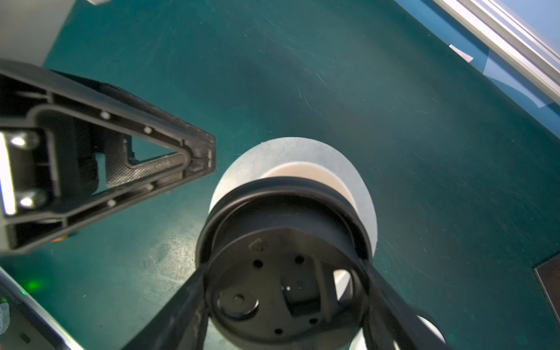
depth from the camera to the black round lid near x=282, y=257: 81 mm
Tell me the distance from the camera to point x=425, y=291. 316 mm
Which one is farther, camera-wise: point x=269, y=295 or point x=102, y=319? point x=102, y=319
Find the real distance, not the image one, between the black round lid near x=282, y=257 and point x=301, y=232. 14 mm
